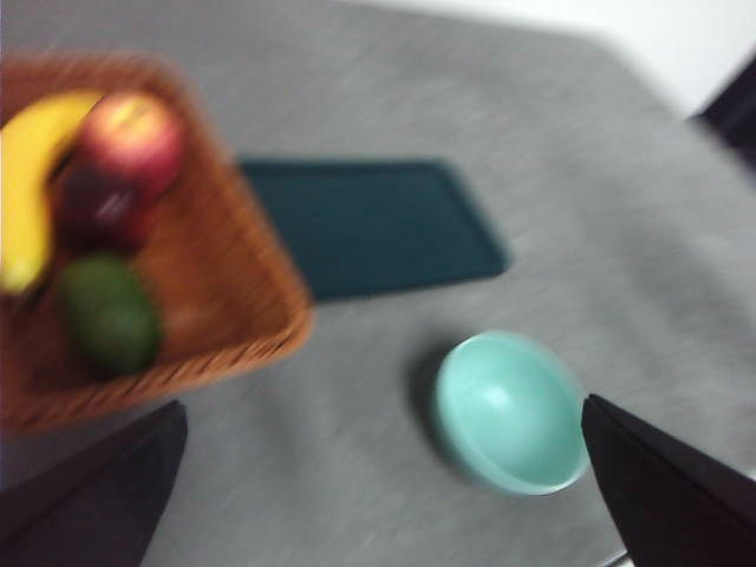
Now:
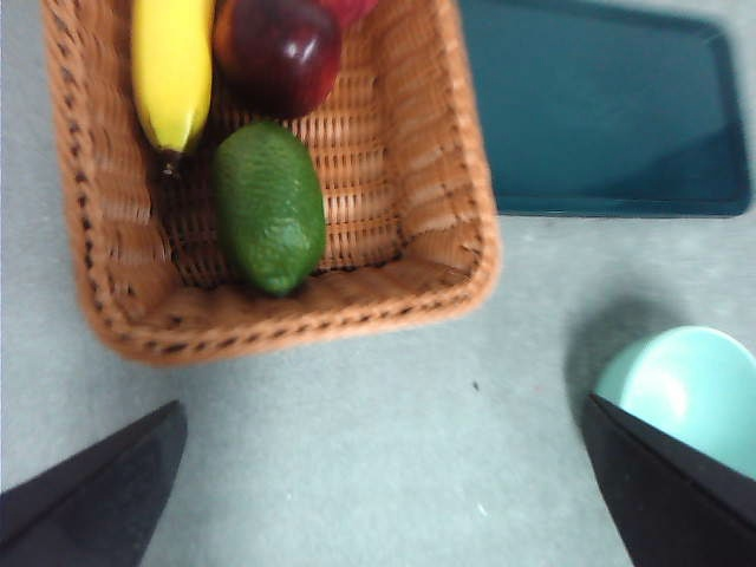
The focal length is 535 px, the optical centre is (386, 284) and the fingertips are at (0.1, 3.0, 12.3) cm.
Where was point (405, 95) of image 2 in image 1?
[211, 230]
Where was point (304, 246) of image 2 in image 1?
[144, 331]
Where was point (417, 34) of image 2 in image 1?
[206, 191]
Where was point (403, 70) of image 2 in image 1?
[204, 216]
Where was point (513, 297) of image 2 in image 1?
[348, 360]
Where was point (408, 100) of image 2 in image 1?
[213, 234]
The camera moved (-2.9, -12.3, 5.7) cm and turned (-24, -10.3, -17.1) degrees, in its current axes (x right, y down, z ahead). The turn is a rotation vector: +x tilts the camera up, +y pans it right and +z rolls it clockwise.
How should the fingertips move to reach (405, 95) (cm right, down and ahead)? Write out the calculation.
In image 1: (211, 230)
Lens distortion: small
With the camera's turn undone = (211, 230) rotated by (24, 10.3, 17.1) degrees = (356, -55)
Shift in y = -55 - 95 = -150 px
Pixels from centre = -55 - 284 = -339 px
Depth = (focal length * move down - pixels from centre * move ahead) / shift = (535 * (-12.3) - (-339) * 5.7) / (-150) = (-6580.5 - (-1932.3)) / (-150) = -4648.2 / (-150) = 31.0 cm
Right of the camera = (x - centre x) * depth / focal length = (405 - 386) * 31.0 / 535 = 1.1 cm
Down from the camera = (y - centre y) * depth / focal length = (95 - 284) * 31.0 / 535 = -11.0 cm
From the fingertips = (right, down, depth) - fingertips = (1.1, -11.0, 31.0) - (0.1, 3.0, 12.3) = (1.0, -14.0, 18.7) cm
Between the fingers? no
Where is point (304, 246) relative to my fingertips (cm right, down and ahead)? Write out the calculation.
In image 1: (144, 331)
Lens distortion: small
With the camera's turn undone = (144, 331) rotated by (24, 10.3, 17.1) degrees = (269, 45)
Shift in y = 45 - 246 = -201 px
Pixels from centre = 45 - 284 = -239 px
Depth = (focal length * move down - pixels from centre * move ahead) / shift = (535 * (-12.3) - (-239) * 5.7) / (-201) = (-6580.5 - (-1362.3)) / (-201) = -5218.2 / (-201) = 26.0 cm
Right of the camera = (x - centre x) * depth / focal length = (304 - 386) * 26.0 / 535 = -4.0 cm
Down from the camera = (y - centre y) * depth / focal length = (246 - 284) * 26.0 / 535 = -1.8 cm
From the fingertips = (right, down, depth) - fingertips = (-4.0, -1.8, 26.0) - (0.1, 3.0, 12.3) = (-4.1, -4.8, 13.7) cm
Between the fingers? no
